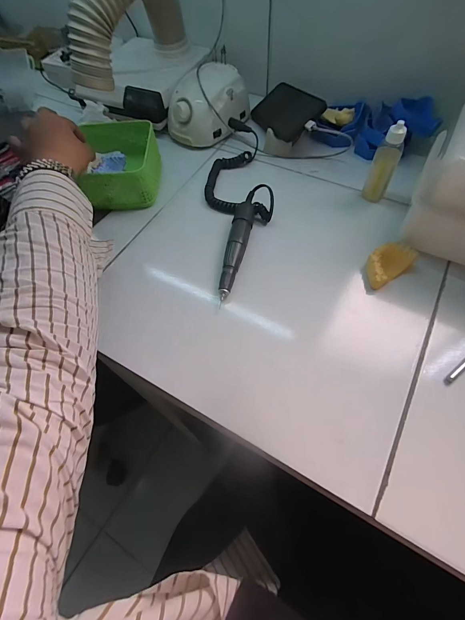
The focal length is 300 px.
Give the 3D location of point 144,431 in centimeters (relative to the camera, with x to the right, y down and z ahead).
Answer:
(-29.4, 40.5, 100.8)

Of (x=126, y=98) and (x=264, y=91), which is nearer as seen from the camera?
(x=126, y=98)

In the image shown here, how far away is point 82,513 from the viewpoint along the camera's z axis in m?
0.906

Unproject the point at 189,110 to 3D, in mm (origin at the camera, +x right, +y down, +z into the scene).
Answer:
(-71, -332, 503)

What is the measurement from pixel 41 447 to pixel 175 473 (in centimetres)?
98.1

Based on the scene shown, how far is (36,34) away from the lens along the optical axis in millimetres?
692

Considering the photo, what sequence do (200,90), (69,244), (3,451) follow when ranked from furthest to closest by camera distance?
1. (200,90)
2. (69,244)
3. (3,451)

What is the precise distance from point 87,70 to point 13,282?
390mm

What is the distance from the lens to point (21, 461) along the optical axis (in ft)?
0.570

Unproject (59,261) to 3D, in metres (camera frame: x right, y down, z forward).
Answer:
(-0.154, -0.044, 0.269)

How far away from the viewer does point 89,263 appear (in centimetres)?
30.6

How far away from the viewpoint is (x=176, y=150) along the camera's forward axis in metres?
0.554

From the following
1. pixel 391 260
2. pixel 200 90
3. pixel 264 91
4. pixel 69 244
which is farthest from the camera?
pixel 264 91

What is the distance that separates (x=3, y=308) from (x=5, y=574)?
0.543 ft

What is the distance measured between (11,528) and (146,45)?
0.839 metres

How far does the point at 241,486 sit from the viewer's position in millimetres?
539

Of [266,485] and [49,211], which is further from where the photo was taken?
[266,485]

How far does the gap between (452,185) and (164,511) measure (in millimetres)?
1149

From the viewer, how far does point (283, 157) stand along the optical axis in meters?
0.517

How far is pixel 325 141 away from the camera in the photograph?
20.59 inches

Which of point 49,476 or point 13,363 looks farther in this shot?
point 13,363

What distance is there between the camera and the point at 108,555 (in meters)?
0.911

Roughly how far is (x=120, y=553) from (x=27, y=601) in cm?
102.1
